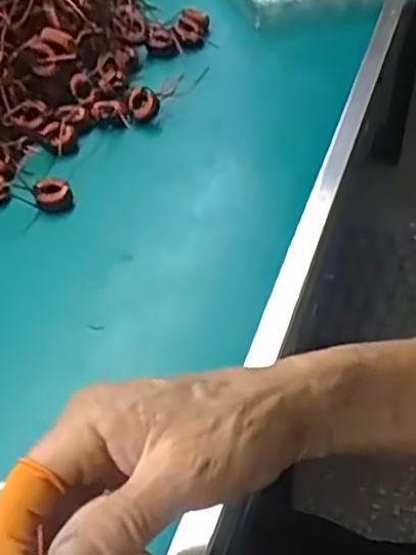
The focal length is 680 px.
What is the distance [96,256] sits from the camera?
484mm

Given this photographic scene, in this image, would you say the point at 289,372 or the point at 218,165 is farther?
the point at 218,165

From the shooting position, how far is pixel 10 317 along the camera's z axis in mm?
449

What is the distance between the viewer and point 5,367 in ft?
1.450

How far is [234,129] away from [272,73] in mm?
97

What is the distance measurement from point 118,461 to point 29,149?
353 mm

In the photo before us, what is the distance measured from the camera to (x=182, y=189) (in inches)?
20.77

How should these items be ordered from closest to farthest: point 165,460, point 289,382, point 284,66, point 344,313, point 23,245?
1. point 165,460
2. point 289,382
3. point 23,245
4. point 284,66
5. point 344,313

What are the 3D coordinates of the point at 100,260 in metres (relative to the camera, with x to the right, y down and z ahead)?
(-0.072, -0.011, 0.482)

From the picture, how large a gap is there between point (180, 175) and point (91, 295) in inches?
5.14

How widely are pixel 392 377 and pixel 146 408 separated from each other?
12.4 centimetres

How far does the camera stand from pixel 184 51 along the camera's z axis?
2.127ft

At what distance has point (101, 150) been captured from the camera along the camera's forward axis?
0.568 meters

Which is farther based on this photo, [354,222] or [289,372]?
[354,222]

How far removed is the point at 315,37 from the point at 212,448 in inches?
21.44

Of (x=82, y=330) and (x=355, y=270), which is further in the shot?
(x=355, y=270)

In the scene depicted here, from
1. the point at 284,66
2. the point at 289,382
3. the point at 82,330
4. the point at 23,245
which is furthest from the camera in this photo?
the point at 284,66

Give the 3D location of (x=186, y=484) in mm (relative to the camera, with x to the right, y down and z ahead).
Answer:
(-7, 73, 237)

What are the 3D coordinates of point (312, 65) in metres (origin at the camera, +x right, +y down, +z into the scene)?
(0.102, -0.203, 0.679)

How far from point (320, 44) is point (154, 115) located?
0.690 ft

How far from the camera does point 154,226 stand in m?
0.496

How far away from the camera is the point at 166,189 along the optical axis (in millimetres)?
524

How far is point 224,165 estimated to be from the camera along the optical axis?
0.558 metres
